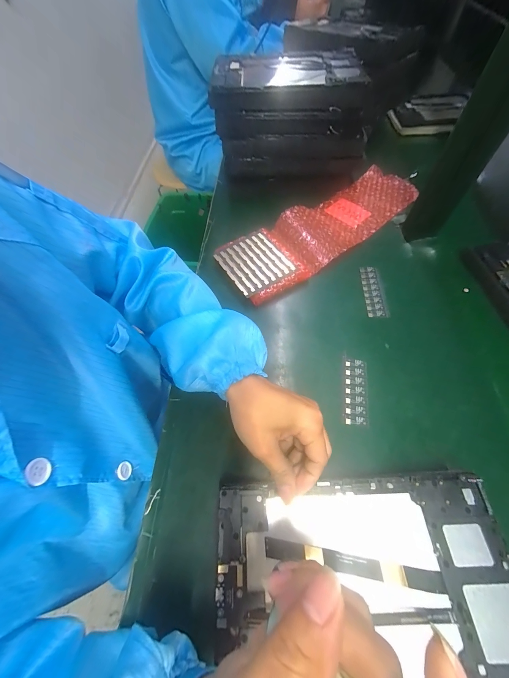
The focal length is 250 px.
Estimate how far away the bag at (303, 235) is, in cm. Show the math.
Edges: (231, 280), (409, 181)
Real size ≈ 35.9 cm
Size in the image = sqrt((409 - 231)^2 + (280 - 181)^2) = 204 px
Distance = focal length * real size / size in the image = 250 * 35.9 / 204 = 44.0 cm
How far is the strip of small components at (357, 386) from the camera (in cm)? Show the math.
Edges: (355, 358), (356, 426)
Real size ≈ 8.1 cm
Size in the image = sqrt((356 - 355)^2 + (426 - 358)^2) = 68 px
Distance = focal length * real size / size in the image = 250 * 8.1 / 68 = 29.8 cm
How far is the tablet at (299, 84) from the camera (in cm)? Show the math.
Edges: (209, 86), (370, 79)
Real size ≈ 27.0 cm
Size in the image = sqrt((370 - 209)^2 + (86 - 79)^2) = 161 px
Distance = focal length * real size / size in the image = 250 * 27.0 / 161 = 41.9 cm
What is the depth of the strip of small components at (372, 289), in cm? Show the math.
Edges: (368, 266), (378, 317)
Real size ≈ 7.9 cm
Size in the image = sqrt((378 - 368)^2 + (317 - 266)^2) = 52 px
Distance = focal length * real size / size in the image = 250 * 7.9 / 52 = 38.0 cm
